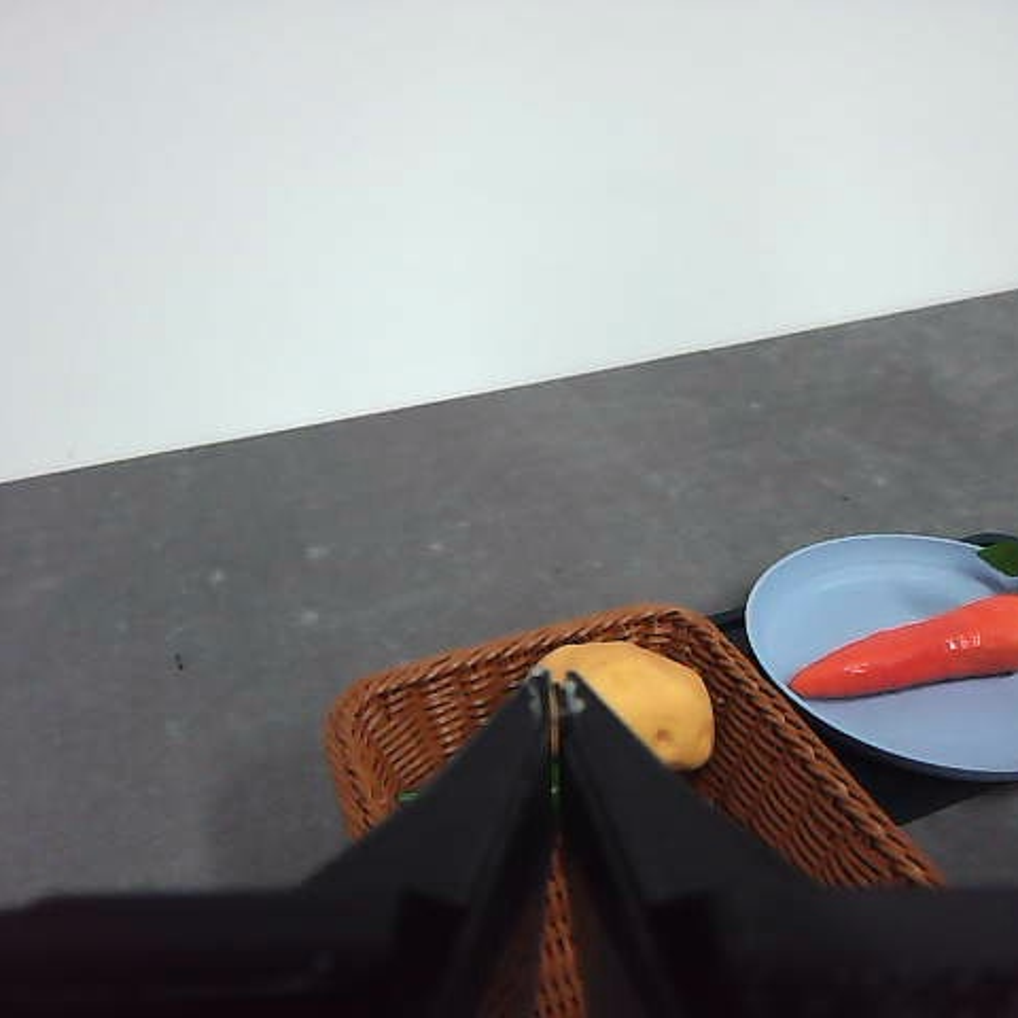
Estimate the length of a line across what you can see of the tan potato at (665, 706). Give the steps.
Actual span: about 7.2 cm
Endpoints: (583, 645), (711, 740)
Span in pixels = sqrt((711 - 583)^2 + (740 - 645)^2) = 159 px
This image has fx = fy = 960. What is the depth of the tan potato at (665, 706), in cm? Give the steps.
Distance = focal length * actual span / span in pixels = 960 * 7.2 / 159 = 43.5 cm
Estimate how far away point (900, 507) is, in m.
0.689
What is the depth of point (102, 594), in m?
0.618
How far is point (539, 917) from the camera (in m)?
0.112
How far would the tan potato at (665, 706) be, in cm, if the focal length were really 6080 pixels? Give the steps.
Distance = focal length * actual span / span in pixels = 6080 * 7.2 / 159 = 275.3 cm
